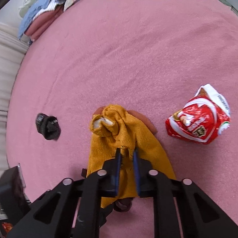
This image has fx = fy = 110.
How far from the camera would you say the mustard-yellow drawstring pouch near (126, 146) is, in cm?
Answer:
11.5 centimeters.
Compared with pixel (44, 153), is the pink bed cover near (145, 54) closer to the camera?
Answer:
Yep.
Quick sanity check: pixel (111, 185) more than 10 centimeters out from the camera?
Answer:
Nope.
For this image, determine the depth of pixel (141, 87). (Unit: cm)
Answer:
16.6 centimeters.
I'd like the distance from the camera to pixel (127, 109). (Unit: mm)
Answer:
171 millimeters.
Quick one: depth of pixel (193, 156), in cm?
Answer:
11.9 centimeters.
